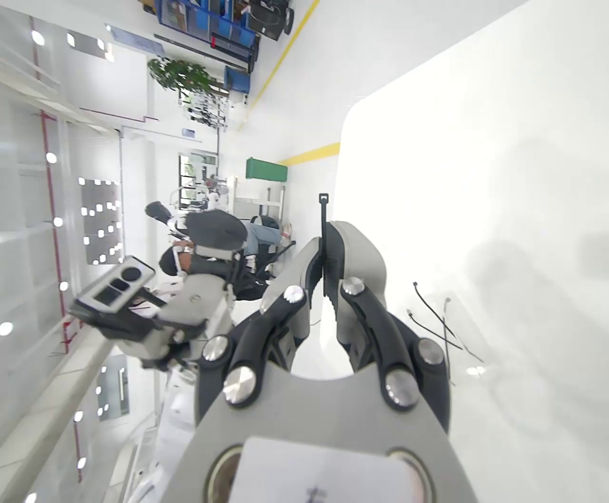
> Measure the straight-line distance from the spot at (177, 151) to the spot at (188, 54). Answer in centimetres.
240.8 cm
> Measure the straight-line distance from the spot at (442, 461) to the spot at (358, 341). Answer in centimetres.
4.1 cm
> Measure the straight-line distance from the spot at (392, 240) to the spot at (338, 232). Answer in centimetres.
26.1 cm
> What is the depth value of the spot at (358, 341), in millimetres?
83 mm
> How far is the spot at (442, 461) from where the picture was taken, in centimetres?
4.5 cm
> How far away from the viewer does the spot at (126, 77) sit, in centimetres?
483.0 cm
